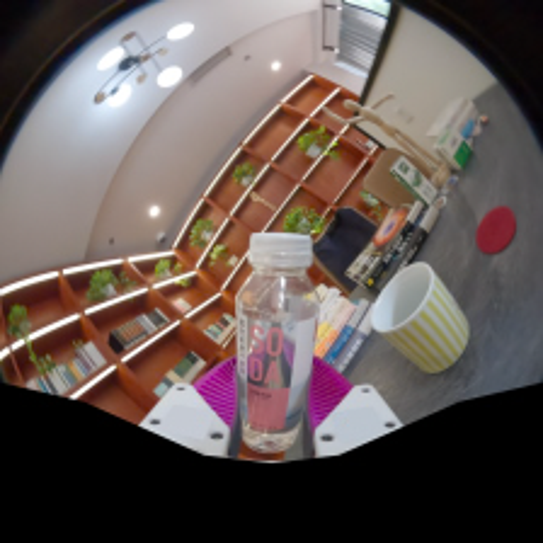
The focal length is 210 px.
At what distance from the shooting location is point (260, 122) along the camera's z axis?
2193 millimetres

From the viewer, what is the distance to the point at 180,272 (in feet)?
8.082

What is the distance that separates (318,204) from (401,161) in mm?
2135

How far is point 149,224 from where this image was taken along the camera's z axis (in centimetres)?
221.2

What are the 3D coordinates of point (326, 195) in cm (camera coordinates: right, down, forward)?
(64.1, -90.7, 239.1)

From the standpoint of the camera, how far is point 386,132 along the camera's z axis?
15.38 inches

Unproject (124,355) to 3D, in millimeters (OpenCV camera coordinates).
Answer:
(-1003, 575, 1081)

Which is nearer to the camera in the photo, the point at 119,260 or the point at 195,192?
the point at 119,260

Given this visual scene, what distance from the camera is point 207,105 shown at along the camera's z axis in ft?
5.154

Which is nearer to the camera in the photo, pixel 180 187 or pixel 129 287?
pixel 129 287

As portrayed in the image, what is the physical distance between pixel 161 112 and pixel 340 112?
87.24 inches

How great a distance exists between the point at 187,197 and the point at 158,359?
198.7cm

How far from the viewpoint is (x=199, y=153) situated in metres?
2.081

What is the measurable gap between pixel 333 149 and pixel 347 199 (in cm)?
65.4

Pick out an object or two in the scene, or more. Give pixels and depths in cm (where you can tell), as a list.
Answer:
- upright water bottle [275, 340]
- yellow cup [420, 318]: 13.4 cm

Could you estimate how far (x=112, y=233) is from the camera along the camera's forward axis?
177.0 cm

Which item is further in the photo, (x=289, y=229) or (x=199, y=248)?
(x=199, y=248)

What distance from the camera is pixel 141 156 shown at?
1463 mm
